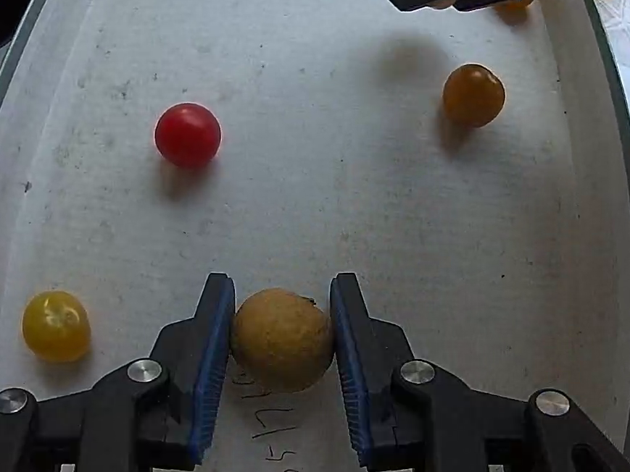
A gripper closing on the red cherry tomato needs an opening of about 2.0 cm.
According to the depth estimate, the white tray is 17.0 cm from the camera.
